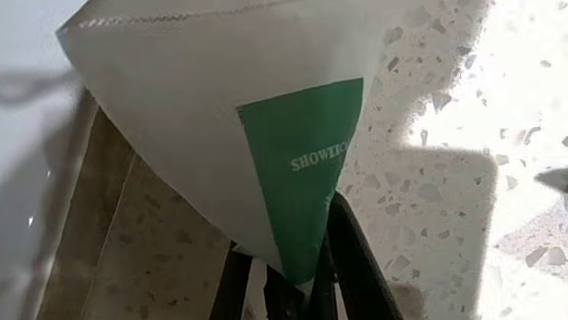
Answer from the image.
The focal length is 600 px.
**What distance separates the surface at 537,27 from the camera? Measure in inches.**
5.3 inches.

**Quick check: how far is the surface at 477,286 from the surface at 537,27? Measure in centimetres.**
6.1 centimetres.

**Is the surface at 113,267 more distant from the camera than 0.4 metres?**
No.

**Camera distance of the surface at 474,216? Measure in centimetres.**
14.6 centimetres.

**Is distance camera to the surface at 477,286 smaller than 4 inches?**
No.

